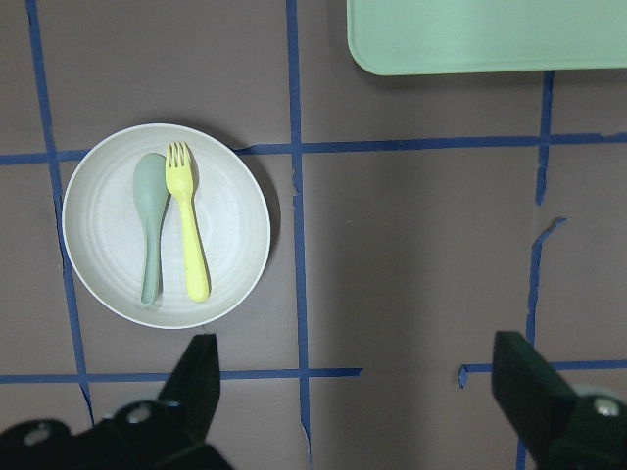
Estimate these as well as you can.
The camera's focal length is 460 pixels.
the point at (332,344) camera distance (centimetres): 48.9
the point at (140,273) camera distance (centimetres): 47.2
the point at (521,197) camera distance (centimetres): 45.7
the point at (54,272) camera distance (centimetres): 47.8
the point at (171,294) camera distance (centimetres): 47.4
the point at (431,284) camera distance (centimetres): 47.6
